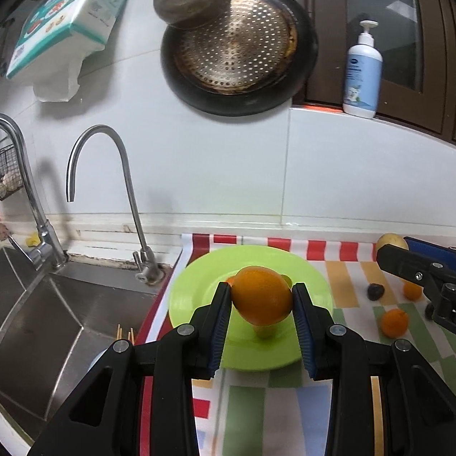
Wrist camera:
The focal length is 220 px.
The span of the brown fruit seen at (260, 292) from edge to edge is 3.1 cm.
The estimated depth of the green plate from the camera is 21.8 cm.
Comparing the brown fruit seen at (260, 292) and the striped cloth, the more distant object is the striped cloth.
